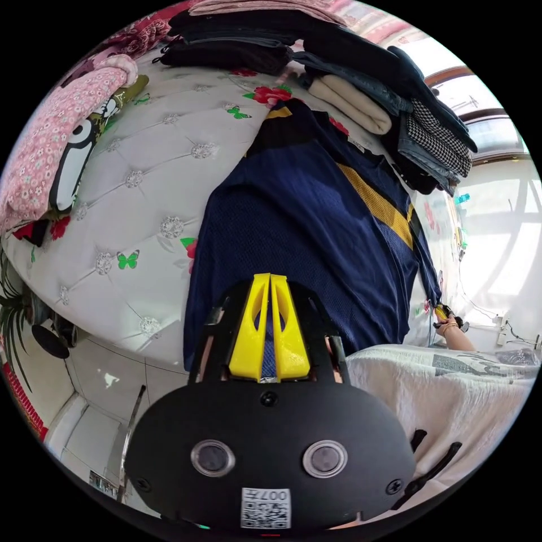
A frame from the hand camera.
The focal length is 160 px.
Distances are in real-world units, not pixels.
Between point (280, 171) and point (384, 159), the distance is forty-two centimetres.
The depth of point (167, 210) is nineteen centimetres.
In this image, point (280, 171) is behind point (195, 303) by roughly three centimetres.
